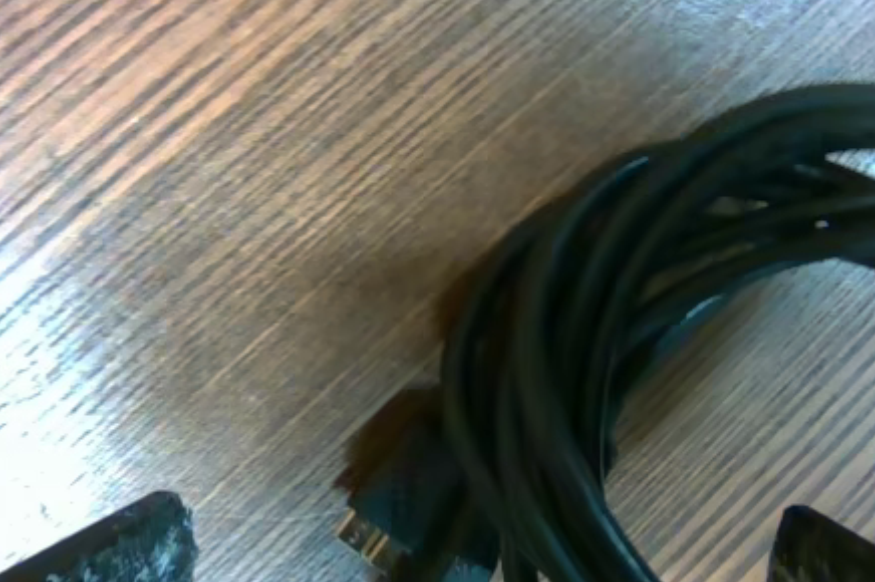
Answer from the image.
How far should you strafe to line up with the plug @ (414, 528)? Left by 1.3 centimetres
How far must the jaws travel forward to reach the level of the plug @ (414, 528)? Around 1.9 centimetres
